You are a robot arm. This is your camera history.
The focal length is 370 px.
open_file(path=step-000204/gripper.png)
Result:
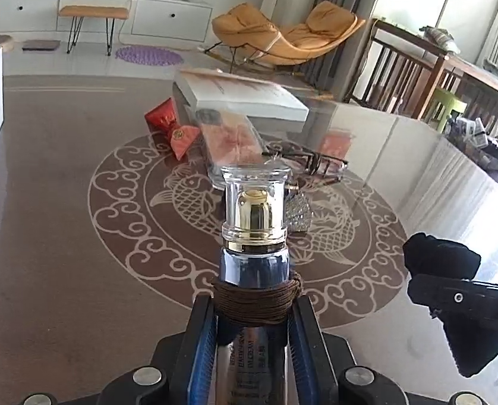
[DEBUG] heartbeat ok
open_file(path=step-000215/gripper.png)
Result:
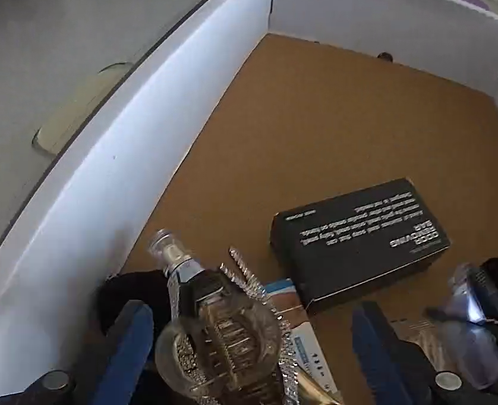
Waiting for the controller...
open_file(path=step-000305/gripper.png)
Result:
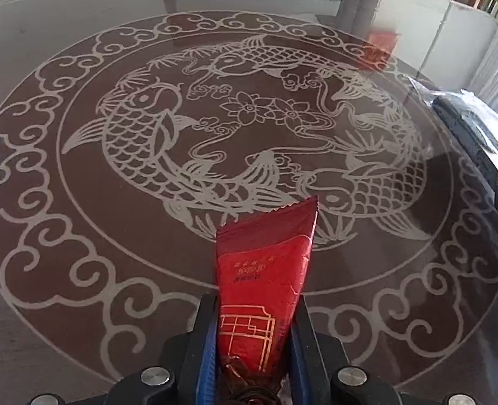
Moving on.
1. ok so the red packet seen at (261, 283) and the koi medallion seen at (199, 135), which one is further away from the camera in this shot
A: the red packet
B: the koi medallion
B
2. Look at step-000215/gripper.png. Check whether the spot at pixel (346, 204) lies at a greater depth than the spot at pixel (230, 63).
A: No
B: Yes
A
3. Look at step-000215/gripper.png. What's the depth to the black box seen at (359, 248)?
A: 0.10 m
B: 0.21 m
B
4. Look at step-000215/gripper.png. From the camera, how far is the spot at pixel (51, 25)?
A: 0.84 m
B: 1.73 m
B
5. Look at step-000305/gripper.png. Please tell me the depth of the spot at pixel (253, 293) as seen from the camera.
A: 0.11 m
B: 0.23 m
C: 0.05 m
A
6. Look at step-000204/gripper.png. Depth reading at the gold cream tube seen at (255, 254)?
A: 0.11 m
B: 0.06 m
A
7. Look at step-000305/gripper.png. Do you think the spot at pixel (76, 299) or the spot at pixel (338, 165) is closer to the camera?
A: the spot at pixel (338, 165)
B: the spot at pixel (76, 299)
B
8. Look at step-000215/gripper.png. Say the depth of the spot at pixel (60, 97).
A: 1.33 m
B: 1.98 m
A
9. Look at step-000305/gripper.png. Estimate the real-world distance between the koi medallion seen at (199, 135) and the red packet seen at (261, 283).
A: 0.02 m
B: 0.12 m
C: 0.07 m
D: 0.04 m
B
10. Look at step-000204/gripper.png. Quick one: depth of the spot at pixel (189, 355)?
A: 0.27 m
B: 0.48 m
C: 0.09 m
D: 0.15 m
C
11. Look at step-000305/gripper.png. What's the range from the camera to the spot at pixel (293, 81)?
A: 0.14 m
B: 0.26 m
B
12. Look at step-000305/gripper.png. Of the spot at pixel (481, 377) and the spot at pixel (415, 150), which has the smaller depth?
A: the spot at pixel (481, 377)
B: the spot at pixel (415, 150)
A
